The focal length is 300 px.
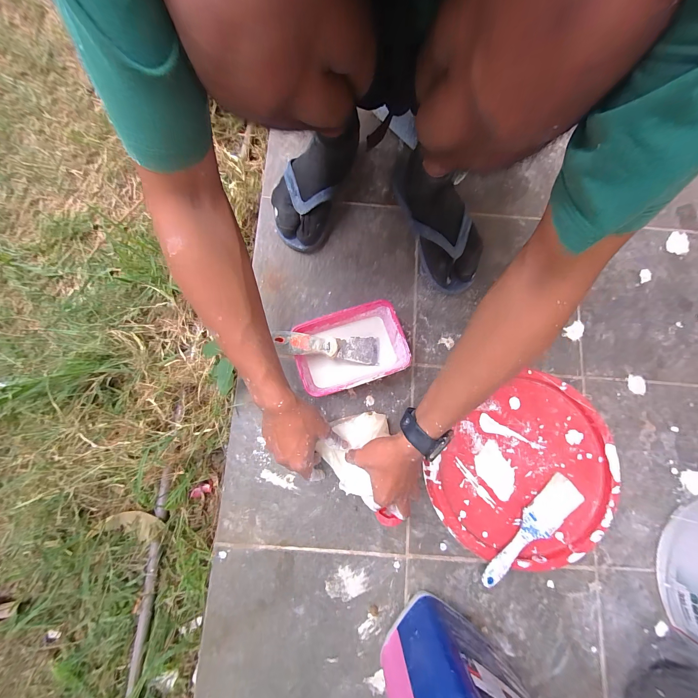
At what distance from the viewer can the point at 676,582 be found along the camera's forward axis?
0.433m

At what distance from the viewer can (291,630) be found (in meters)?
0.435

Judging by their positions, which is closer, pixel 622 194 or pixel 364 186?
pixel 622 194

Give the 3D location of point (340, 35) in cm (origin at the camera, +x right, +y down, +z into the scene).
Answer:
(-0.6, -23.8, 22.4)

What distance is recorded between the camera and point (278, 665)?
1.402ft

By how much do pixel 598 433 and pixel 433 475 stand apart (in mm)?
284

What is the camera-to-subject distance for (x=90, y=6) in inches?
6.61

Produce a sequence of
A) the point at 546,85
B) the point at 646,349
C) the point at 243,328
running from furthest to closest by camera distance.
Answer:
1. the point at 646,349
2. the point at 243,328
3. the point at 546,85

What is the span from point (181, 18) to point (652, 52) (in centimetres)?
25.8

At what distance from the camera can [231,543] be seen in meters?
0.452

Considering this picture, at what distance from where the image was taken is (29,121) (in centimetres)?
62.6

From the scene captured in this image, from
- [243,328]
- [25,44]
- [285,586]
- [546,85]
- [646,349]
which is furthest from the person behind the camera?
[25,44]

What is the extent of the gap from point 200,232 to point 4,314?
1.937 feet

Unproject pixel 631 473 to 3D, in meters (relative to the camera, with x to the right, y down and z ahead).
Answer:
(0.468, 0.205, 0.493)

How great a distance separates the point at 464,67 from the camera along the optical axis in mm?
196

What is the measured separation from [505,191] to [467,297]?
0.762 feet

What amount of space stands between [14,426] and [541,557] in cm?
90.5

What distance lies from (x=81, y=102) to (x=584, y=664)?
137.5cm

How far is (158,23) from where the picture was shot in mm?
182

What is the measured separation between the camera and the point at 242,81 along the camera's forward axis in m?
0.201

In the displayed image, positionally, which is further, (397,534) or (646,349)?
(646,349)

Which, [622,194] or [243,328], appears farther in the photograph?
[243,328]

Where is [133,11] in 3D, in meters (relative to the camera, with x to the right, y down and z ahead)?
(-0.127, -0.199, 0.174)
